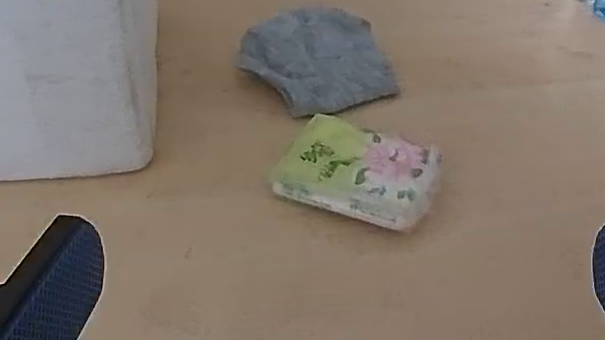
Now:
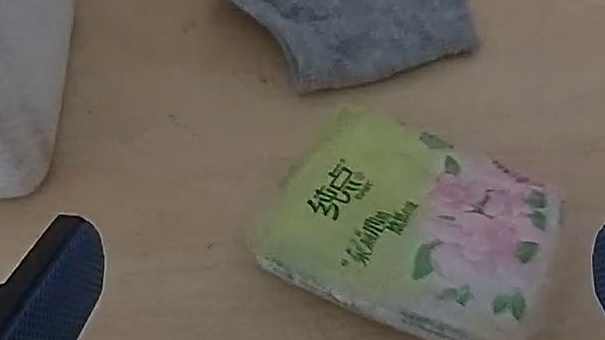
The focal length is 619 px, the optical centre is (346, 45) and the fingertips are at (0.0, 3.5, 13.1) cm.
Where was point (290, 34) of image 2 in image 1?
[287, 84]
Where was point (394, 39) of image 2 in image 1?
[346, 87]
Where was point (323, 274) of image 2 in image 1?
[308, 186]
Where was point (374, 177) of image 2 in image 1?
[334, 145]
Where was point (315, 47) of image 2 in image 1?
[301, 91]
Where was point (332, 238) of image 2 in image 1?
[313, 171]
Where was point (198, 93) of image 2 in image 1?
[235, 119]
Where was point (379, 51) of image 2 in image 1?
[338, 93]
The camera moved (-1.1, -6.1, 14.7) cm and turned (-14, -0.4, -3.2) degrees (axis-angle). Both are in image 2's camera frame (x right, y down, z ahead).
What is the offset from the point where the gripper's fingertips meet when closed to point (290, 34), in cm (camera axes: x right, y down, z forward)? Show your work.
In image 1: (287, 84)
Lens distortion: small
With the camera's turn undone = (287, 84) rotated by (14, 0.4, 3.2) degrees = (293, -72)
Disparity in y = -72 - 34 = -106 px
Pixels from centre = -72 - 45 = -117 px
Depth = (focal length * move down - pixels from centre * move ahead) / disparity = (619 * (-6.1) - (-117) * 14.7) / (-106) = (-3775.9 - (-1719.9)) / (-106) = -2056 / (-106) = 19.4 cm
Right of the camera = (x - centre x) * depth / focal length = (290 - 346) * 19.4 / 619 = -1.8 cm
Down from the camera = (y - centre y) * depth / focal length = (34 - 45) * 19.4 / 619 = -0.3 cm
From the fingertips = (right, down, depth) - fingertips = (-1.8, -0.3, 19.4) - (0.0, 3.5, 13.1) = (-1.8, -3.8, 6.3) cm
If I closed now, would that point be between the fingertips? no
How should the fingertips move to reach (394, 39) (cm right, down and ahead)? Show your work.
In image 1: (346, 87)
Lens distortion: small
With the camera's turn undone = (346, 87) rotated by (14, 0.4, 3.2) degrees = (352, -65)
Disparity in y = -65 - 39 = -104 px
Pixels from centre = -65 - 45 = -110 px
Depth = (focal length * move down - pixels from centre * move ahead) / disparity = (619 * (-6.1) - (-110) * 14.7) / (-104) = (-3775.9 - (-1617)) / (-104) = -2158.9 / (-104) = 20.8 cm
Right of the camera = (x - centre x) * depth / focal length = (394 - 346) * 20.8 / 619 = 1.6 cm
Down from the camera = (y - centre y) * depth / focal length = (39 - 45) * 20.8 / 619 = -0.2 cm
From the fingertips = (right, down, depth) - fingertips = (1.6, -0.2, 20.8) - (0.0, 3.5, 13.1) = (1.6, -3.7, 7.7) cm
If I closed now, would that point be between the fingertips? no
